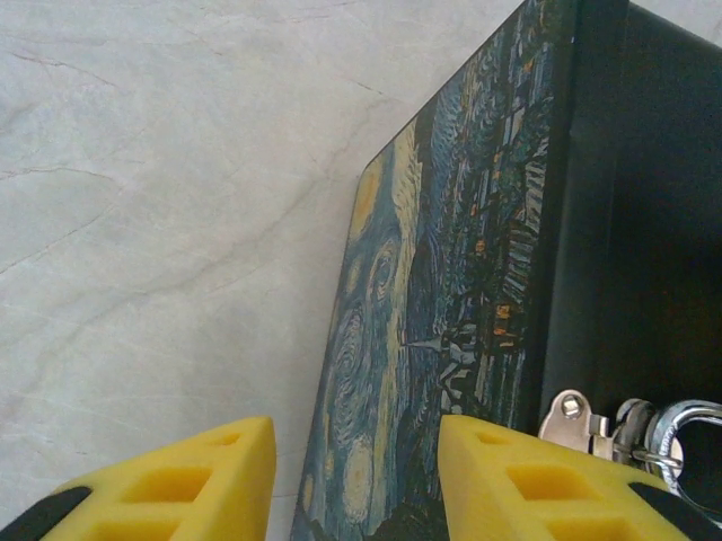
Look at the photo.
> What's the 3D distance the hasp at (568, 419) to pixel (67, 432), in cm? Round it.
around 23cm
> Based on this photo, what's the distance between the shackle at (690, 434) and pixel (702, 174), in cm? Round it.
around 7cm
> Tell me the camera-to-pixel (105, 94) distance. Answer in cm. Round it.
around 24cm
